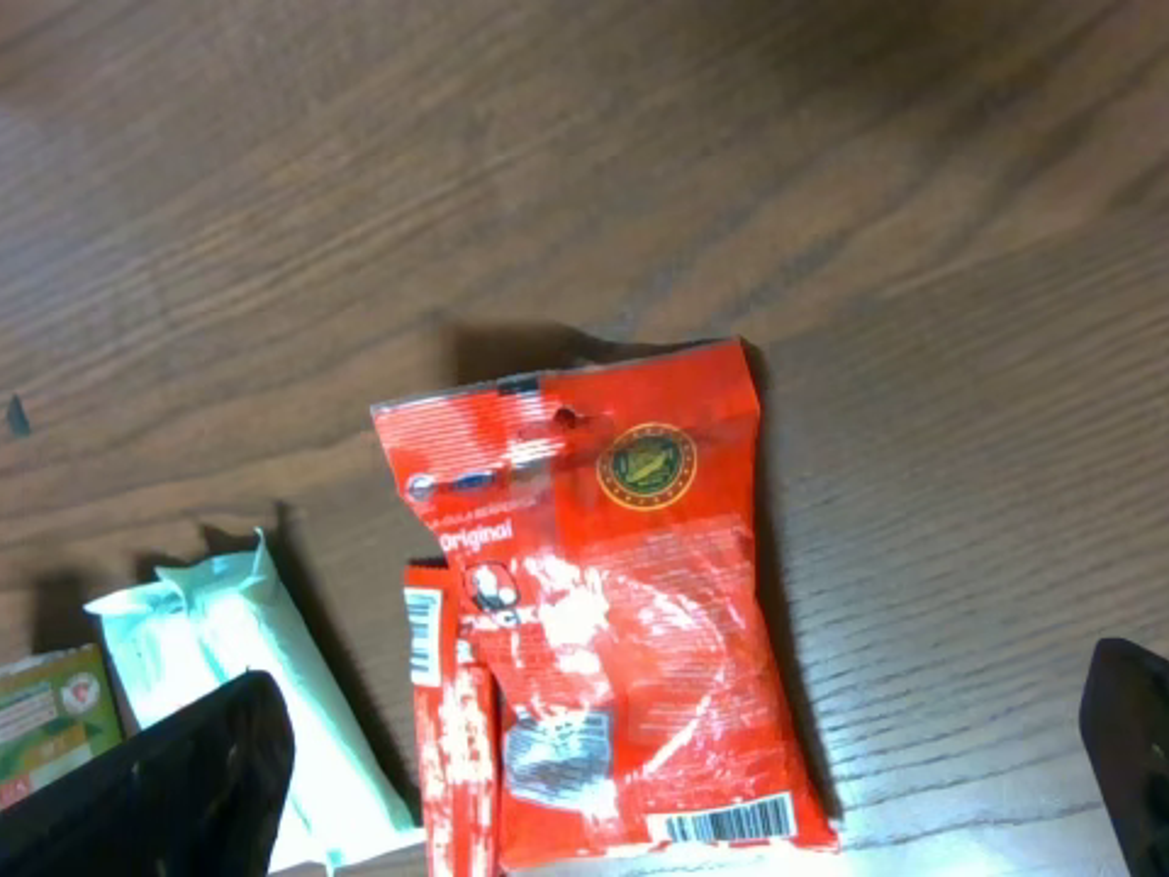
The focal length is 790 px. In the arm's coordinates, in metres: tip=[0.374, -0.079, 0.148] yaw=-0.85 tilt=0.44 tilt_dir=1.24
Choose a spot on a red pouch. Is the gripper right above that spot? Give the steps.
Red pouch: pixel (454, 683)
Spot straight below the gripper: (782, 522)
Error right in the picture ≈ -0.110 m
Error up in the picture ≈ -0.060 m
Picture right, in the arm's axes = (cos(yaw), sin(yaw)) = (cos(-0.85), sin(-0.85)) = (0.660, -0.751)
Picture up, in the arm's axes = (-sin(yaw), cos(yaw)) = (0.751, 0.660)
Move = error right × picture right + error up × picture up = -0.110 × (0.660, -0.751) + (-0.060) × (0.751, 0.660) = (-0.118, 0.043) m
Goal = tip + move = (0.374, -0.079) + (-0.118, 0.043) = (0.256, -0.036) m
Length of the move = √((-0.118)² + 0.043²) = 0.126 m
Lined up (within 0.02 m)? 0.126 ≥ 0.02, so no
